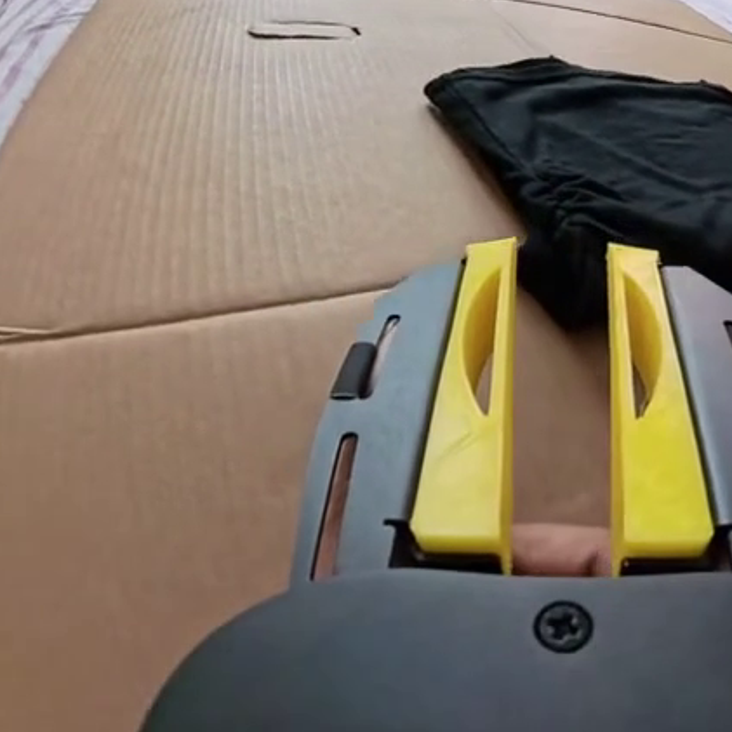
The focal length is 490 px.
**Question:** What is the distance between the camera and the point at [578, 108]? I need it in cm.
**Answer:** 36 cm

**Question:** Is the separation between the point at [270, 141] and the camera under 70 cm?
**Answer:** yes

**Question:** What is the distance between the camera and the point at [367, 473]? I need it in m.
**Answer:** 0.08 m

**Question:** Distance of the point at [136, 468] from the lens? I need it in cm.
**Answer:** 21 cm

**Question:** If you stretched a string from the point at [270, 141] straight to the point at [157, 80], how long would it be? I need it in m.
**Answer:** 0.14 m

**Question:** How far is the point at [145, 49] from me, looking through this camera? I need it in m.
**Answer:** 0.40 m

